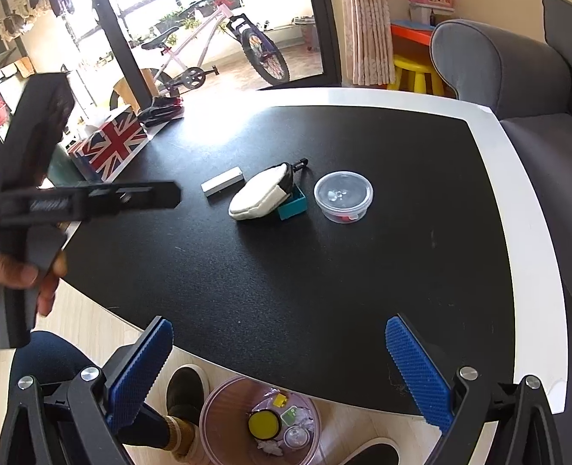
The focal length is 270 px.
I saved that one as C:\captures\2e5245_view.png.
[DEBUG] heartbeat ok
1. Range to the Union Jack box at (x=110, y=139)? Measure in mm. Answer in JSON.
{"value_mm": 451}
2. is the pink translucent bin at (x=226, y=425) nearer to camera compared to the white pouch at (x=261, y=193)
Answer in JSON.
{"value": false}
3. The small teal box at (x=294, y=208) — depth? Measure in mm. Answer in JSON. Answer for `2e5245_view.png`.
{"value_mm": 277}
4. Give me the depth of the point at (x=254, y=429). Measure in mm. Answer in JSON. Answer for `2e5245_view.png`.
{"value_mm": 486}
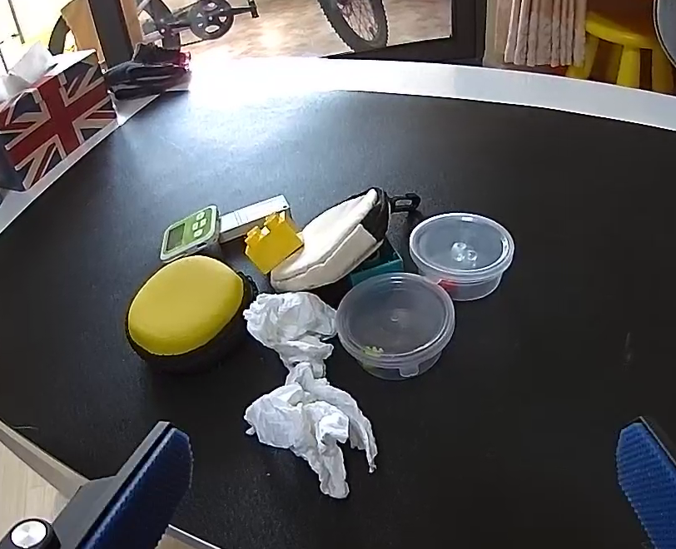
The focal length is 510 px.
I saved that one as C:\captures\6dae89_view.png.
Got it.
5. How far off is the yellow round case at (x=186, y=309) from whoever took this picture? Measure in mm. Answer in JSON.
{"value_mm": 281}
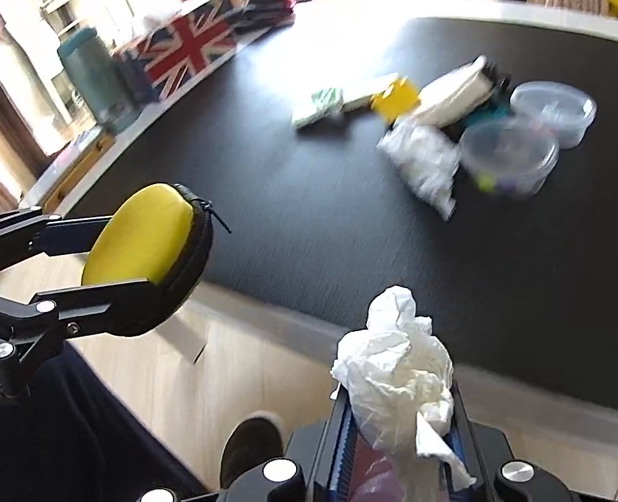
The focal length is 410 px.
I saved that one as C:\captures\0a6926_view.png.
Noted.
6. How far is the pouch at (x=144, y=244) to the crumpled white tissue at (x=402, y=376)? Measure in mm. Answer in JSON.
{"value_mm": 126}
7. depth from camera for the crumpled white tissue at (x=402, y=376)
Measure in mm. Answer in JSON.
{"value_mm": 97}
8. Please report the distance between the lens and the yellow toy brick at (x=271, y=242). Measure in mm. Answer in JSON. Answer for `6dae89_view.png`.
{"value_mm": 308}
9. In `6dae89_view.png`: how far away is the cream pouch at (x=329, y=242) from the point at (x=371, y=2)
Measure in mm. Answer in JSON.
{"value_mm": 1802}
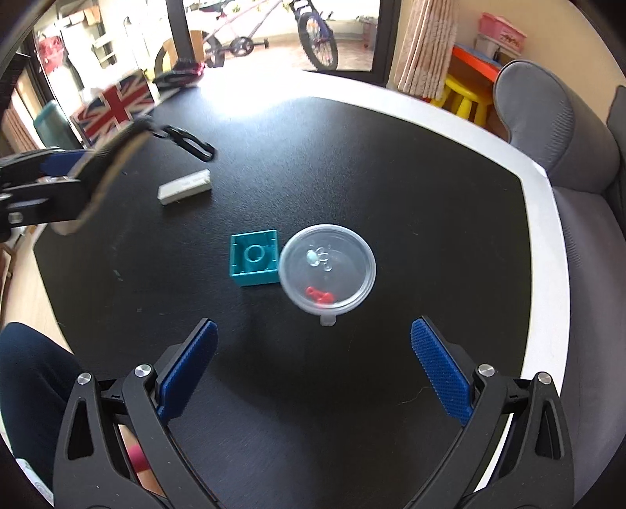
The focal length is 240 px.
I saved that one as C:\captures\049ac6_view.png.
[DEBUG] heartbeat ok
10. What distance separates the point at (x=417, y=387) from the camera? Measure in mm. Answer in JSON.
{"value_mm": 132}
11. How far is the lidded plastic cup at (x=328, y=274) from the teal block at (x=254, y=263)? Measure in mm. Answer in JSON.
{"value_mm": 47}
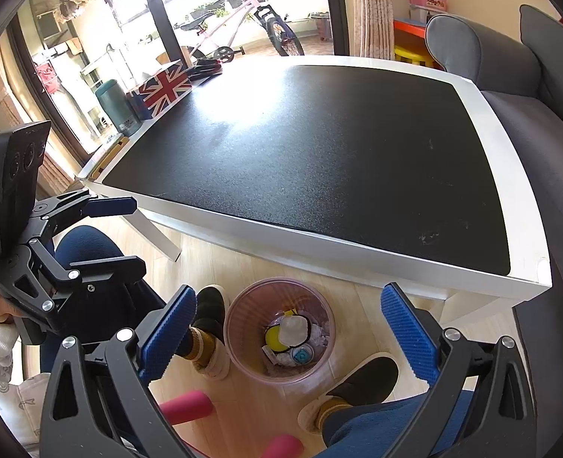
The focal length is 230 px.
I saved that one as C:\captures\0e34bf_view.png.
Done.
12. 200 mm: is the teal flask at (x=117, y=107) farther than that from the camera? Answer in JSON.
{"value": true}
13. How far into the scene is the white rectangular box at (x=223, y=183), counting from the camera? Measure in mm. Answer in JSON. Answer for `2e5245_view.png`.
{"value_mm": 338}
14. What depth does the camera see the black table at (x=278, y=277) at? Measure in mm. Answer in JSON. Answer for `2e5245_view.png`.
{"value_mm": 245}
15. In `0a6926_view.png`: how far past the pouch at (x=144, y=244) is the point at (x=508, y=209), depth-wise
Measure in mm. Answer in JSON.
{"value_mm": 47}
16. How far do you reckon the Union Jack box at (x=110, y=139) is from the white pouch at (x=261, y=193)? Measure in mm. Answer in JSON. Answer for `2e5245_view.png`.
{"value_mm": 432}
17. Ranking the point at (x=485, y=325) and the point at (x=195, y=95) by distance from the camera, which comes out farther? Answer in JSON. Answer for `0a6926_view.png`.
{"value": "point at (x=195, y=95)"}
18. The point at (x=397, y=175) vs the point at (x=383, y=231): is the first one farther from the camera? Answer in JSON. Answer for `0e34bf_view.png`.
{"value": true}
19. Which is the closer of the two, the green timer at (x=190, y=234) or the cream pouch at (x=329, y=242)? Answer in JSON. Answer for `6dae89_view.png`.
{"value": "cream pouch"}
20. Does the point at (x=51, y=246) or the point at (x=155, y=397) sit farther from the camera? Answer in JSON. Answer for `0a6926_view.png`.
{"value": "point at (x=155, y=397)"}
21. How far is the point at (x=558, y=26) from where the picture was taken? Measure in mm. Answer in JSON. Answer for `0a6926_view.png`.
{"value_mm": 372}
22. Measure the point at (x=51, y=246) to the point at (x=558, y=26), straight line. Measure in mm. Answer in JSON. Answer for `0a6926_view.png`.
{"value_mm": 540}
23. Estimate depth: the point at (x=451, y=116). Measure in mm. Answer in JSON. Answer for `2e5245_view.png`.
{"value_mm": 371}
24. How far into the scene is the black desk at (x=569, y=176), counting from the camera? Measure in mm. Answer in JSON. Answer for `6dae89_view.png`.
{"value_mm": 365}
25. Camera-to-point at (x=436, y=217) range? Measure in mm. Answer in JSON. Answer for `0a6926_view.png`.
{"value_mm": 230}
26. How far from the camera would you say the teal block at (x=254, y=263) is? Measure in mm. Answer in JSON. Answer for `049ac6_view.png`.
{"value_mm": 152}
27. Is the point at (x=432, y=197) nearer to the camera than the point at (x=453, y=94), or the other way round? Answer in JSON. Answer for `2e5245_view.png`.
{"value": "point at (x=432, y=197)"}
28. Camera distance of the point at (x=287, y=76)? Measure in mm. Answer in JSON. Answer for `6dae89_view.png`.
{"value_mm": 586}
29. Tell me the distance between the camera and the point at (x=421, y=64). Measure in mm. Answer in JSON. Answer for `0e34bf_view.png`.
{"value_mm": 927}
